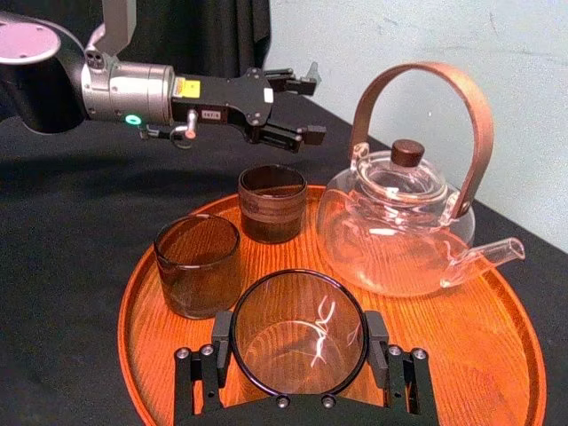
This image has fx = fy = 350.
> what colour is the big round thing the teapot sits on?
orange
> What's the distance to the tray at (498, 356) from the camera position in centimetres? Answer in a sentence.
As far as I can tell, the tray at (498, 356) is 26.6 centimetres from the camera.
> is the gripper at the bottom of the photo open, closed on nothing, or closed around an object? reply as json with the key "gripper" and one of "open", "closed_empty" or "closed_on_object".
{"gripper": "closed_on_object"}
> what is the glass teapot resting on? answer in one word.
tray
